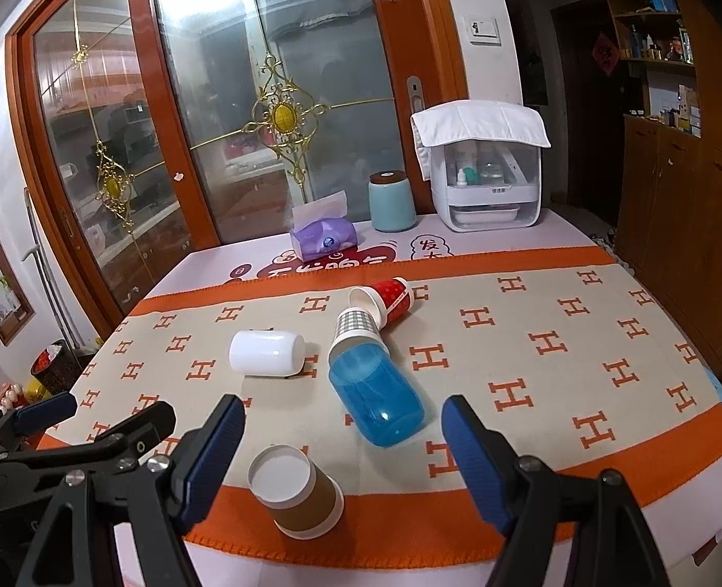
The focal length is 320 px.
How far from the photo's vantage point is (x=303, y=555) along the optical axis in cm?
21.0

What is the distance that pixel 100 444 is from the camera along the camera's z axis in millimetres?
83

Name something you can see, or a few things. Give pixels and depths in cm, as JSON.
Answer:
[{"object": "white cup", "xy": [267, 354], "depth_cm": 39.0}, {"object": "red paper cup", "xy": [388, 297], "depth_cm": 44.2}, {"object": "brown paper cup", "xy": [302, 496], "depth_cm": 19.8}, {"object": "blue plastic cup", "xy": [375, 395], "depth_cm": 30.2}, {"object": "checked paper cup", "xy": [357, 325], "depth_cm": 38.2}]

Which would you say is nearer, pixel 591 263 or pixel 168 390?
pixel 168 390

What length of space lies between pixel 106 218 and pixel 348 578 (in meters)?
1.574

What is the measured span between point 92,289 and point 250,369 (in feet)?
4.123

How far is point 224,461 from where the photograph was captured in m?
0.090

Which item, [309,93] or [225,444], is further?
[309,93]

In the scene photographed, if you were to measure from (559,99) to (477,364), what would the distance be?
11.433ft

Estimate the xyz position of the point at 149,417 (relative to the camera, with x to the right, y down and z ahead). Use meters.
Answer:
(-0.101, 0.058, 0.118)

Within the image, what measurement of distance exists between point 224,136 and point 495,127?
70.9 centimetres

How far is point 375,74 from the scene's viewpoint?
2.245ft

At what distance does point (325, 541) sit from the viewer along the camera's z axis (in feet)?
0.726

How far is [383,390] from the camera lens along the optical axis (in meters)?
0.304

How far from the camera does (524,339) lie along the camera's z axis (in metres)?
0.398

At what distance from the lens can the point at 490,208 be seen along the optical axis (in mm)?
669

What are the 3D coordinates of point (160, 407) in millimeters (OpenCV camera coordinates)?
(-101, 56, 128)

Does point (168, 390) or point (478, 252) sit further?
point (478, 252)
